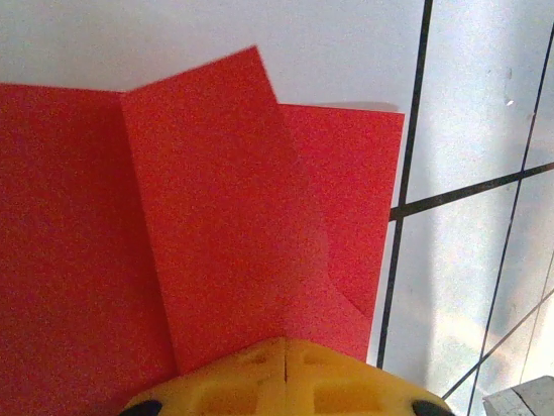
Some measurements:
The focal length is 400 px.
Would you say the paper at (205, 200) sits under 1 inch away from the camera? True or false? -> False.
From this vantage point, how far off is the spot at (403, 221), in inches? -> Roughly 4.6 inches.
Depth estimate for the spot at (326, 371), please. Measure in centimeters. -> Roughly 7.4 centimeters.
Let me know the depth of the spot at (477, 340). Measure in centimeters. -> Roughly 19.6 centimeters.
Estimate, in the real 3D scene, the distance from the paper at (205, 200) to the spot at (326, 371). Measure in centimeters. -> Roughly 3.9 centimeters.
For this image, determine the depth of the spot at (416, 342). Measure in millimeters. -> Roughly 146 millimeters.
